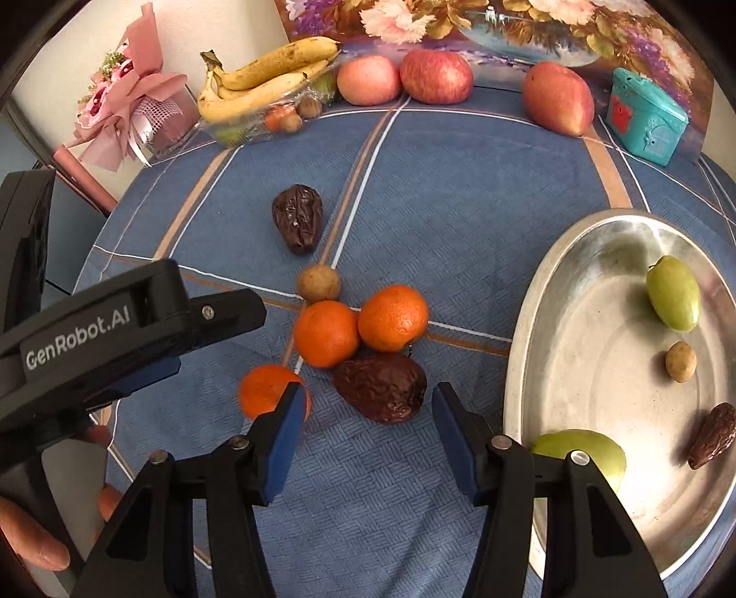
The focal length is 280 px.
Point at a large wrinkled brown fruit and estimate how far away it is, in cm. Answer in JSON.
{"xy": [384, 385], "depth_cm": 12.3}
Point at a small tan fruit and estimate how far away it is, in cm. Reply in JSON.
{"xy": [318, 283], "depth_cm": 15.8}
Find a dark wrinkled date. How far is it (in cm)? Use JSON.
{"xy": [297, 206], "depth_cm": 18.2}
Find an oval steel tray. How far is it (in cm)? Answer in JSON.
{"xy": [586, 362], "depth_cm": 12.0}
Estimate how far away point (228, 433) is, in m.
0.158
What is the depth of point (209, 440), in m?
0.159
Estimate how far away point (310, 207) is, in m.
0.185
